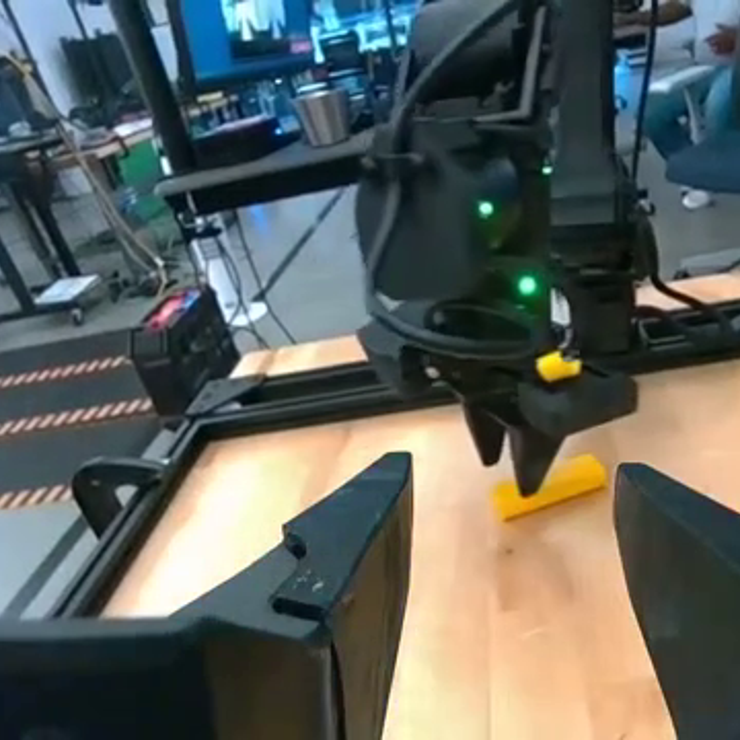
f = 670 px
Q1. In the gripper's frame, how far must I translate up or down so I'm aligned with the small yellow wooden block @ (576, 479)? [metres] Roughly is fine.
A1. 0.15 m down

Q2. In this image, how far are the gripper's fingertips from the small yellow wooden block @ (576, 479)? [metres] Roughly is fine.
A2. about 0.33 m

